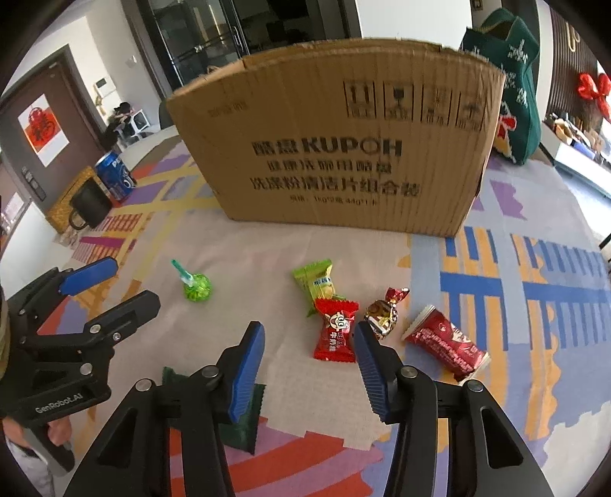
Q: What's the distance from my viewpoint to the point at (334, 304)?
A: 149 mm
Q: For this image, is the light green packet seen at (316, 281) less than 100 mm away from the camera?
A: Nope
Q: Find the distance between the red candy packet seen at (336, 335) and the camera.
A: 140 mm
Q: The red tube packet seen at (446, 346) or the gold-and-red twist candy seen at (383, 312), which one's closer?
A: The red tube packet
Q: Farther one, the green lollipop seen at (196, 288) or the cardboard box seen at (336, 152)?
A: The green lollipop
Q: From the camera's point of view, is the point at (267, 182) more than 300 mm away?
A: Nope
Q: Give the depth of the point at (159, 200) relative to the camera.
A: 315 mm
Q: More than 3000 mm between the camera and the point at (172, 83)?
A: Nope
